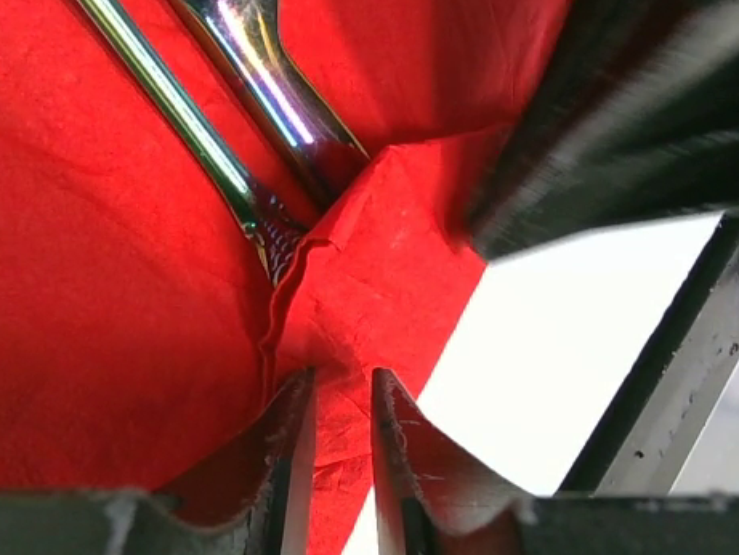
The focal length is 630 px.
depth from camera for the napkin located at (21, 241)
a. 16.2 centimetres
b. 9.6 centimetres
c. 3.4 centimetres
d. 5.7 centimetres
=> b
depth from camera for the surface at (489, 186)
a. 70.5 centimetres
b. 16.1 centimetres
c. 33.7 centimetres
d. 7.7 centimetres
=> b
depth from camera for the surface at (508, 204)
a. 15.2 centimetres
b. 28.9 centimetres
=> a
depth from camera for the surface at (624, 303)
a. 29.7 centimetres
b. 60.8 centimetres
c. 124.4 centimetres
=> a
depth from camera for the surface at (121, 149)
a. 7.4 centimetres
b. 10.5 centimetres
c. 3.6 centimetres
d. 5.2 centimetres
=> b
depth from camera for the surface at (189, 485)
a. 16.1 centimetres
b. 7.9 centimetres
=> b
